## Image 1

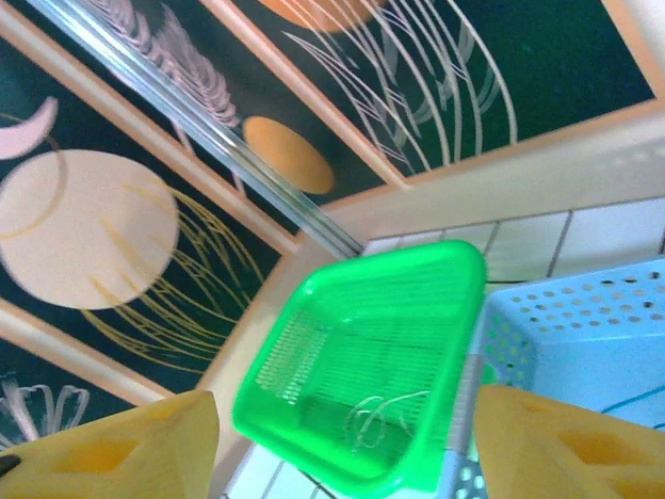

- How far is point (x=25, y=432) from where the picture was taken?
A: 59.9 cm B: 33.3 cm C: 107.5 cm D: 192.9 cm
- A
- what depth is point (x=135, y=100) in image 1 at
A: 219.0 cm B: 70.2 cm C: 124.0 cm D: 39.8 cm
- B
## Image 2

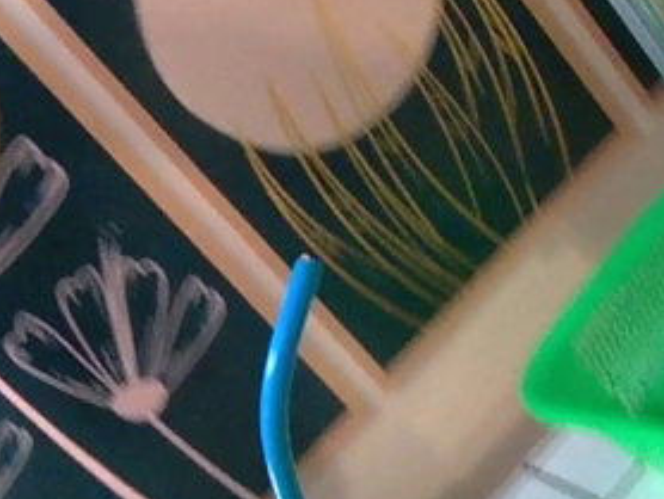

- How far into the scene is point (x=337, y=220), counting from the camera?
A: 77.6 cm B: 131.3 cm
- A
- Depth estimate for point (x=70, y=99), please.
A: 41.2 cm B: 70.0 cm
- B
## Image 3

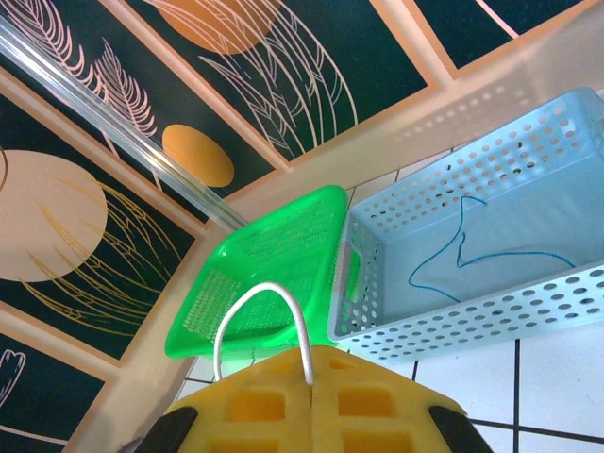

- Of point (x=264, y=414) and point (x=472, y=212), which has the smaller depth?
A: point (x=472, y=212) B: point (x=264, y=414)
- B
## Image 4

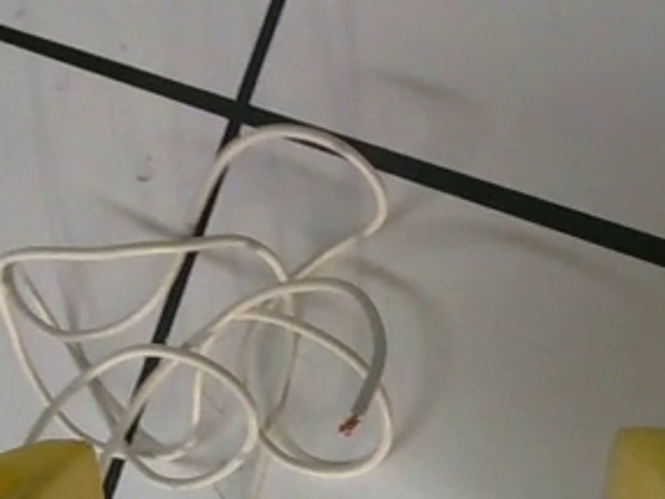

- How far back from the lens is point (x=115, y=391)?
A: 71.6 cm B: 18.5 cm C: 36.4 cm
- B
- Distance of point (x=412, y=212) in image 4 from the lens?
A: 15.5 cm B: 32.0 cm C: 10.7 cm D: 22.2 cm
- A
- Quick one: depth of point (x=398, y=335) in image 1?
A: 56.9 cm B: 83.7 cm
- A
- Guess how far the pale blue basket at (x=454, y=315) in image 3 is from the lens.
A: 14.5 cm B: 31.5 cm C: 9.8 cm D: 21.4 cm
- B
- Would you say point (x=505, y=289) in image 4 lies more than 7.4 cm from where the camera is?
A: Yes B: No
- A
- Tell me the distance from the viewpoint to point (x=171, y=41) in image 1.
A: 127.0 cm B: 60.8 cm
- B
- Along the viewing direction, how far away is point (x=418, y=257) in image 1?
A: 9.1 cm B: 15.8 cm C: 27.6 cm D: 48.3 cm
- D
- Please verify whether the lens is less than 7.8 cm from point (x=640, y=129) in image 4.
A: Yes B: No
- B
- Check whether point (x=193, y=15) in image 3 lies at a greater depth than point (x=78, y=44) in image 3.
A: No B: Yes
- A
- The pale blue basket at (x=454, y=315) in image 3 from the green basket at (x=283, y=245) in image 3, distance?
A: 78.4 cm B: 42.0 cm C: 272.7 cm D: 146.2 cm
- B
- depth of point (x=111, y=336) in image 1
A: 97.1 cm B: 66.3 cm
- B
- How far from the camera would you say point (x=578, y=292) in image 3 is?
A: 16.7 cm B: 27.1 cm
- B
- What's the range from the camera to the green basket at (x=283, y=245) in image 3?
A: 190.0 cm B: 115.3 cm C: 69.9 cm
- C
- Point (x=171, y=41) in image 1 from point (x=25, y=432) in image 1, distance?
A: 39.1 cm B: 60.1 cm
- B
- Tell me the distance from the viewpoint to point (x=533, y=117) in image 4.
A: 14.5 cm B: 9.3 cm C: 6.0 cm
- A
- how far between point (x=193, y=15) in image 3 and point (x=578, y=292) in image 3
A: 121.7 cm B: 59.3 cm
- B
